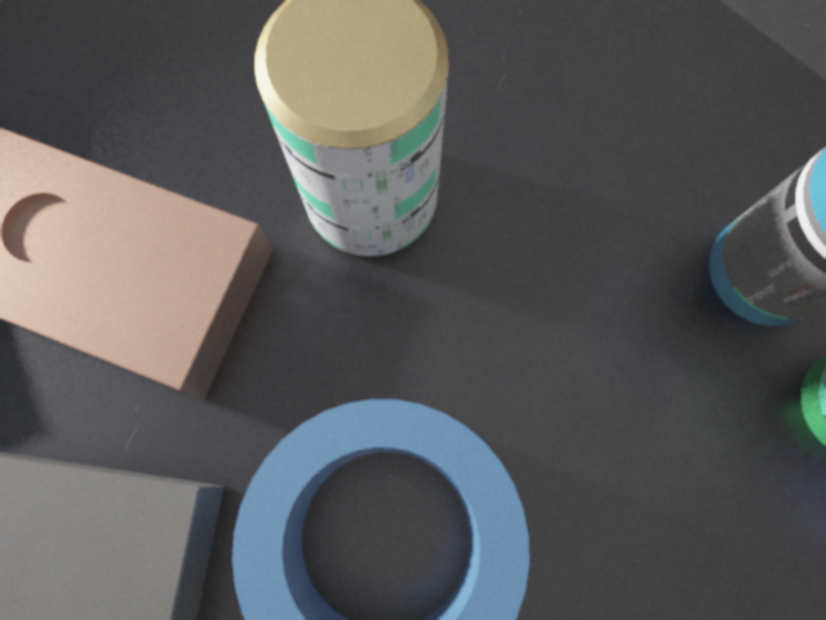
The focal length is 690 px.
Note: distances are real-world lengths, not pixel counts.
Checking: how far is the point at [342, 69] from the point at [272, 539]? 17.5 centimetres
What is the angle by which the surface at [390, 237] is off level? 90°
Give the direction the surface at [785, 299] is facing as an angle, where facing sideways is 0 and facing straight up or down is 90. 0°
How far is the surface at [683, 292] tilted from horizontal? 0°
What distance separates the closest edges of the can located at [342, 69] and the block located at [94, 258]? 2.3 centimetres
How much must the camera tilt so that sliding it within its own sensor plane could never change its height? 14°
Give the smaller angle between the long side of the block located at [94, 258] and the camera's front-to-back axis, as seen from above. 69°
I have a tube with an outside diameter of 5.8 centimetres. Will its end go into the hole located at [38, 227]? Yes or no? no
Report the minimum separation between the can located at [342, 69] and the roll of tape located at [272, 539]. 7.5 centimetres
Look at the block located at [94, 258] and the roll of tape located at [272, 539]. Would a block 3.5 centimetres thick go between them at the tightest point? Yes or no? yes
